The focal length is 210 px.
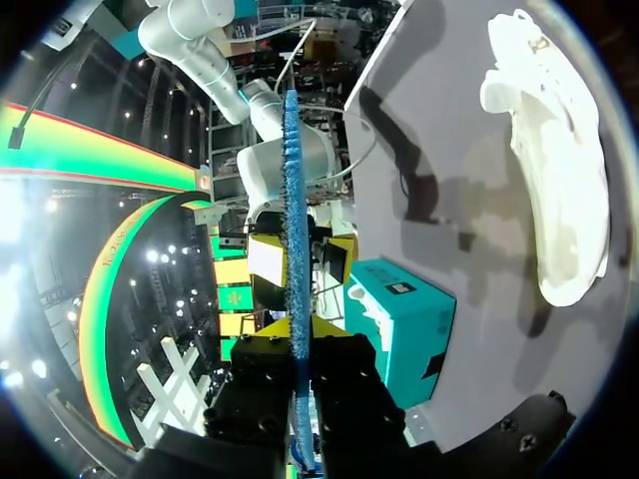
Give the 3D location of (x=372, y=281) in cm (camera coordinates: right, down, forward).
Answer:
(13.9, 10.0, 47.2)

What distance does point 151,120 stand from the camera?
11.666 ft

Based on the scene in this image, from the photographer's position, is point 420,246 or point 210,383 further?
point 210,383

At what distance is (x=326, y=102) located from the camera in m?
2.318

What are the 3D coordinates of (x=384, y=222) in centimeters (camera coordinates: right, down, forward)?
(21.9, -5.2, 61.8)

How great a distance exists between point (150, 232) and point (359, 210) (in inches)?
209.05

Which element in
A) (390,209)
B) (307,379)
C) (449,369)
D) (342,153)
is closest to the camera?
(307,379)

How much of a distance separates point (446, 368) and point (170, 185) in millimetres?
5793

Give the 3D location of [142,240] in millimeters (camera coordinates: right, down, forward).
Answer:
(-4035, 47, 3801)

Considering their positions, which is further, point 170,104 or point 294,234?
point 170,104

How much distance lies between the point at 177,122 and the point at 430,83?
6.794m

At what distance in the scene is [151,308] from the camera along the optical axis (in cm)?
381.0

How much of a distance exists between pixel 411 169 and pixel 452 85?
22.5 centimetres

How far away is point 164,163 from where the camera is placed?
3979mm

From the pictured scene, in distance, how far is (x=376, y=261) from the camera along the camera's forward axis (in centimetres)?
62.8

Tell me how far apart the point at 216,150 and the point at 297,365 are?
247.8 cm

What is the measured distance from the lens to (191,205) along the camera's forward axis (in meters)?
5.368

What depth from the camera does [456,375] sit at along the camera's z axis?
278 mm

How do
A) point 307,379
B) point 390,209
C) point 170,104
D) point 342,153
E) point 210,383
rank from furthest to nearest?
point 210,383, point 170,104, point 342,153, point 390,209, point 307,379

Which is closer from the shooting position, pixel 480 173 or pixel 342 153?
pixel 480 173

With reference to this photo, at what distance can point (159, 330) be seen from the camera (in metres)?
3.889

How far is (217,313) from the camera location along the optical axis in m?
6.547

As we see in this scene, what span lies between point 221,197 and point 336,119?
1752mm
